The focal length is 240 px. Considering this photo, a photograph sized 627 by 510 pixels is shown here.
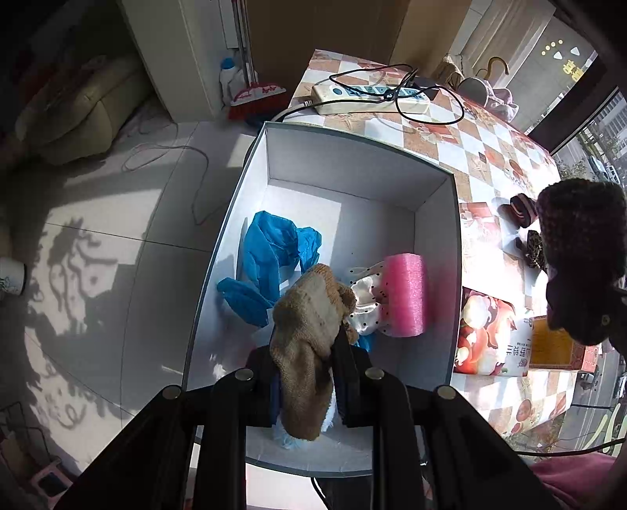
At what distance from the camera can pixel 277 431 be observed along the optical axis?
172mm

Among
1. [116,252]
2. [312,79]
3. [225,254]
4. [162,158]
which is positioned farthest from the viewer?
[162,158]

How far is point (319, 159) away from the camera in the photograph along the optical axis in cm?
24.7

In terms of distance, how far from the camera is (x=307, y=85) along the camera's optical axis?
13.83 inches

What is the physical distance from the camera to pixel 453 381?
247mm

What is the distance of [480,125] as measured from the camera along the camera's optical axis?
37.5cm

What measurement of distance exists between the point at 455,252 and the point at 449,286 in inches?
1.23

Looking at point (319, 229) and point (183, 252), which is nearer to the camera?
point (319, 229)

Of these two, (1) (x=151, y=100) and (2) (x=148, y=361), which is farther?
(1) (x=151, y=100)

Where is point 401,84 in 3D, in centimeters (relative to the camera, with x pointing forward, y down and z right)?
(28.8, -30.1, 15.5)

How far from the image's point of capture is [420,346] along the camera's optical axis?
8.42 inches

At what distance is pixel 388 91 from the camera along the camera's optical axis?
0.294 meters

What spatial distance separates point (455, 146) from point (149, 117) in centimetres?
153.1

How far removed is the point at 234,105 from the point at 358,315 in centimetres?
102.9

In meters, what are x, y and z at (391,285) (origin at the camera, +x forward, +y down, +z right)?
(0.194, 0.016, 0.071)

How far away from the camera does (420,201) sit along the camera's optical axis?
0.270m

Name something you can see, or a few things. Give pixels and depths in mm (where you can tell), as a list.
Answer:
- printed packet [490, 337]: 198 mm
- open grey box [437, 172]: 213 mm
- white dotted cloth [366, 310]: 201 mm
- pink foam roll [404, 294]: 187 mm
- tan sock [310, 334]: 87 mm
- hat [580, 251]

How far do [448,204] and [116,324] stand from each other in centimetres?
113.5
